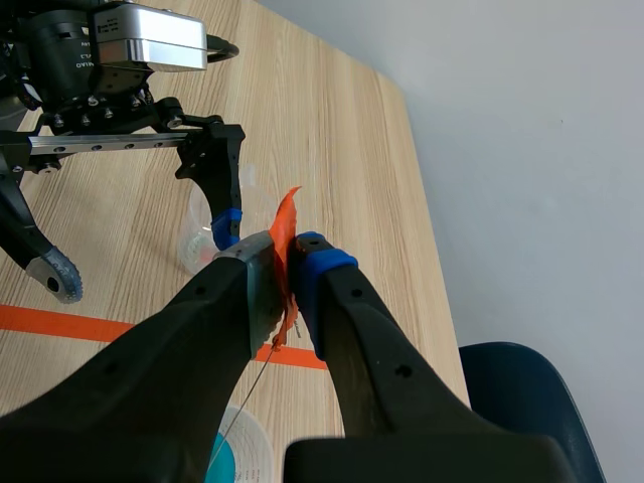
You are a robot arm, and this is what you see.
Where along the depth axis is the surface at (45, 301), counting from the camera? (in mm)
338 mm.

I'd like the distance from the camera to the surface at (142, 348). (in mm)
66 mm.

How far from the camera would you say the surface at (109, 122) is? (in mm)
235 mm.

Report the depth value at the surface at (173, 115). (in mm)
247 mm.

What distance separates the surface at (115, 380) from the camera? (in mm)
59 mm.

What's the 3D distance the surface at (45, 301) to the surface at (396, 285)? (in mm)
419 mm.

